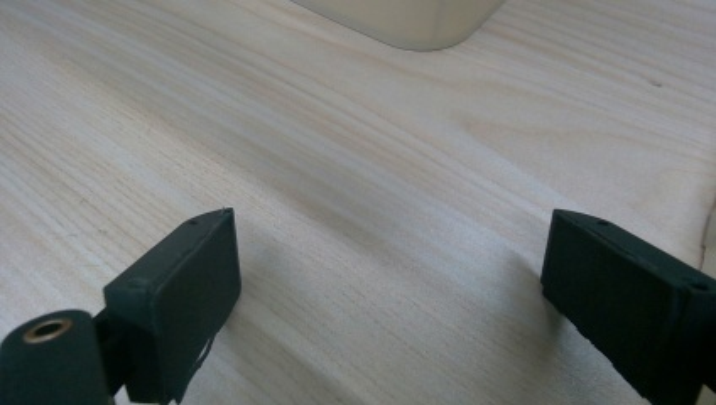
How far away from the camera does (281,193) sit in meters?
0.11

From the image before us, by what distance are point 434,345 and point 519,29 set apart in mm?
131

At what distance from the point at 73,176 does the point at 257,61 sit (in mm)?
74

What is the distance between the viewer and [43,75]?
14.0cm

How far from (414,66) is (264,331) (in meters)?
0.11

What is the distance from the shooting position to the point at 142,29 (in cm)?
15.2

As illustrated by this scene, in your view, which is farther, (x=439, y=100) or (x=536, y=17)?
(x=536, y=17)

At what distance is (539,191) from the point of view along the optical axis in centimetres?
11.4

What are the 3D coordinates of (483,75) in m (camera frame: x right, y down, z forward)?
(0.048, -0.048, 0.138)

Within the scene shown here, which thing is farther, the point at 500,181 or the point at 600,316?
the point at 500,181

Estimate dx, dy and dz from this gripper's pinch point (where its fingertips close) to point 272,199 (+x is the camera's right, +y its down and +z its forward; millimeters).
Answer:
(-35, -7, 0)

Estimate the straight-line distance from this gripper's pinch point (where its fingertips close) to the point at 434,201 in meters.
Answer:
0.02

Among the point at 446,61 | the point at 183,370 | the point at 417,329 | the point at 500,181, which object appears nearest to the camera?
the point at 183,370

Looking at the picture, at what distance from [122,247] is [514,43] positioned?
158 millimetres

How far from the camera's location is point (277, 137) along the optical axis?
4.90 inches

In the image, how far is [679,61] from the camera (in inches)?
5.56

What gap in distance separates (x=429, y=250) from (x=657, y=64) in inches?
4.78

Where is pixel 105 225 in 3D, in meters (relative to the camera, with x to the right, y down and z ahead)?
(-0.075, 0.007, 0.109)

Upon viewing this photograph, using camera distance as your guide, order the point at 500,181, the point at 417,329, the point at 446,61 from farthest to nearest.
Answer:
1. the point at 446,61
2. the point at 500,181
3. the point at 417,329

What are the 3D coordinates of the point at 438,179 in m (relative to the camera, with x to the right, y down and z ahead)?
(0.026, -0.007, 0.116)

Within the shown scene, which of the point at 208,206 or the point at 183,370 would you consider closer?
the point at 183,370

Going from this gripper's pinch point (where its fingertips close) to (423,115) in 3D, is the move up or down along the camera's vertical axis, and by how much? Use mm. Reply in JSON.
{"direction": "up", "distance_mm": 37}

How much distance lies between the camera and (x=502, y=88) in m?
0.14

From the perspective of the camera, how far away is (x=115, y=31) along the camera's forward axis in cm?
15.2

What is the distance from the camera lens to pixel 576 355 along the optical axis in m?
0.09

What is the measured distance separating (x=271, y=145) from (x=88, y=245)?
2.40 inches

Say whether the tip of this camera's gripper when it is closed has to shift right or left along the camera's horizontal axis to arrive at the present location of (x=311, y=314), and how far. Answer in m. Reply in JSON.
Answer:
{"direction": "left", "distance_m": 0.021}
